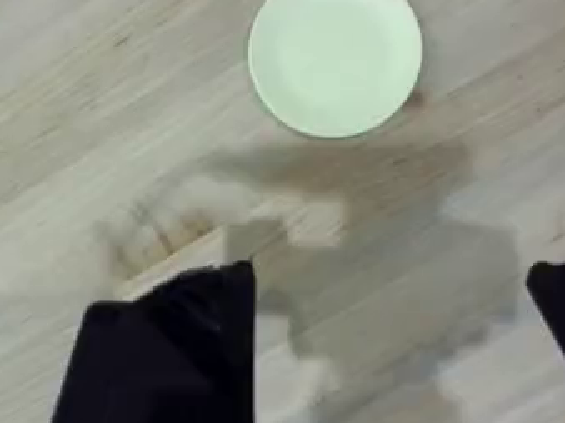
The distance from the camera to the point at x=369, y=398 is 16 inches.
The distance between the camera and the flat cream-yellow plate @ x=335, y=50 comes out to 16 inches.
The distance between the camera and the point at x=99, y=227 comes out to 17 inches.
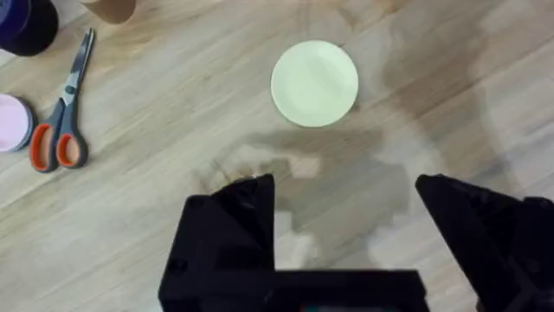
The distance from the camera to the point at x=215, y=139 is 17 inches.
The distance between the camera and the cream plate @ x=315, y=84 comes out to 17 inches.
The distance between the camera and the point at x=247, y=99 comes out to 17 inches.
